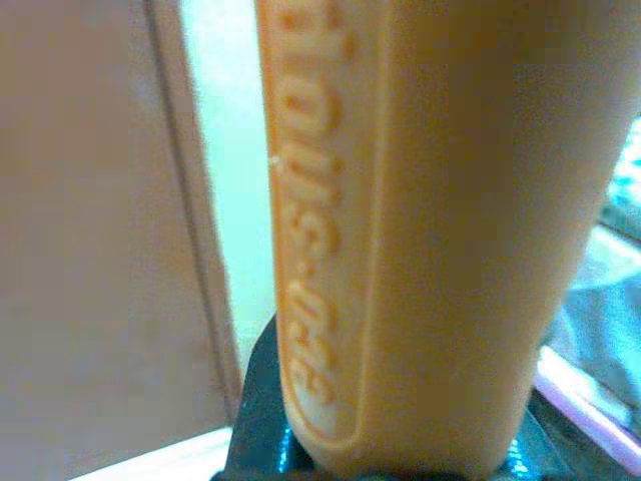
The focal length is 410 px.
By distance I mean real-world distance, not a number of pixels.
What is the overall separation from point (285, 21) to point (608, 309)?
637 millimetres

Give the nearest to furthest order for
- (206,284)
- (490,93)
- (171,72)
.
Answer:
(490,93) → (171,72) → (206,284)

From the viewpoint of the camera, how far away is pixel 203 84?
54.8 cm

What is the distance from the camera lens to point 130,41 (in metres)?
0.48

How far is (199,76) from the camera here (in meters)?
0.54

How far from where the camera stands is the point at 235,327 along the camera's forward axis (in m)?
0.78

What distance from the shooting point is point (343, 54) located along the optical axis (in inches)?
1.76

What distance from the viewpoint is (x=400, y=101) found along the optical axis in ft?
0.14

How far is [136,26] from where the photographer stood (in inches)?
18.76

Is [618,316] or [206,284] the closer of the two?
[618,316]

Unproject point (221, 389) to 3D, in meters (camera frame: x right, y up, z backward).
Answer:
(-0.216, -0.317, -0.862)

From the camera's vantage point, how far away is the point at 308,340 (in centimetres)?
6.2

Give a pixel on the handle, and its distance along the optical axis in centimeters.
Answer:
(400,229), 4.9 centimeters

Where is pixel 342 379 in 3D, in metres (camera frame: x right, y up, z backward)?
(0.003, -0.021, -0.060)

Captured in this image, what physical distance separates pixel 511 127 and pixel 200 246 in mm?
655

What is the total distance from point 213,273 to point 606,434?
62.9cm

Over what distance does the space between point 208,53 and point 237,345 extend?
52.5cm

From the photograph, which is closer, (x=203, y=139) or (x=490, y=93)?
(x=490, y=93)
